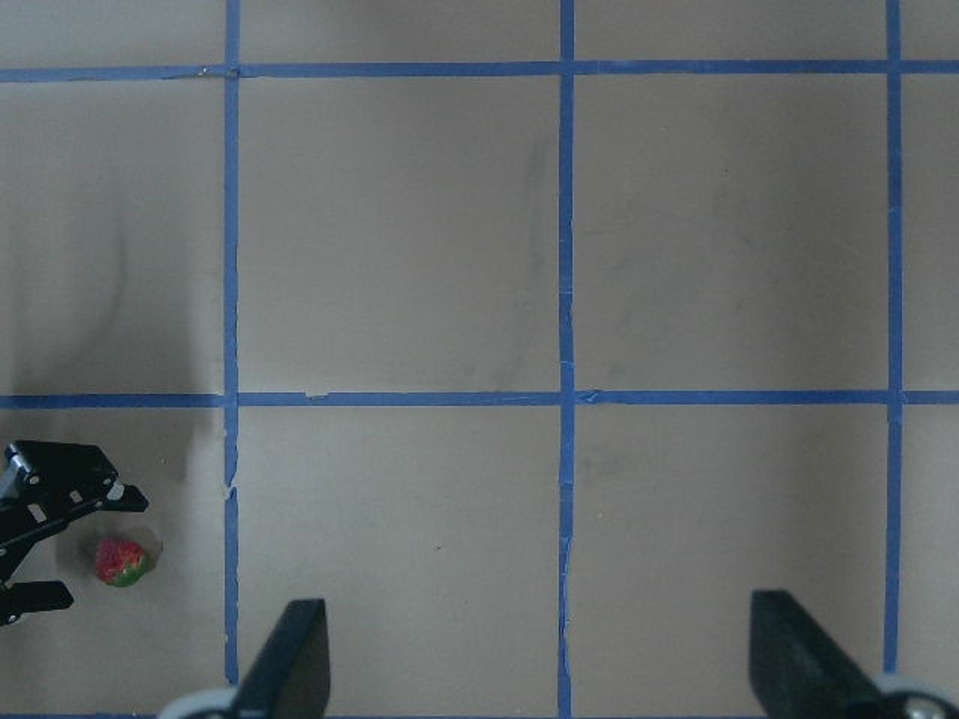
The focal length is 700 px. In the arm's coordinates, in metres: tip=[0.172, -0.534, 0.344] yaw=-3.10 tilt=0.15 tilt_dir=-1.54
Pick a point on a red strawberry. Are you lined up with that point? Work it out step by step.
Red strawberry: at (122, 557)
Where the gripper would land: (504, 465)
Offset right in the image ≈ -0.270 m
Offset up in the image ≈ -0.057 m
Image right, in the arm's axes = (cos(yaw), sin(yaw)) = (cos(-3.10), sin(-3.10)) = (-0.999, -0.042)
Image up, in the arm's axes = (-sin(yaw), cos(yaw)) = (0.042, -0.999)
Move = offset right · image right + offset up · image up = -0.270 · (-0.999, -0.042) + (-0.057) · (0.042, -0.999) = (0.267, 0.068) m
New position = tip + move = (0.172, -0.534) + (0.267, 0.068) = (0.439, -0.466) m
Distance to move = √(0.267² + 0.068²) = 0.276 m
Lined up (within 0.02 m)? 0.276 ≥ 0.02, so no
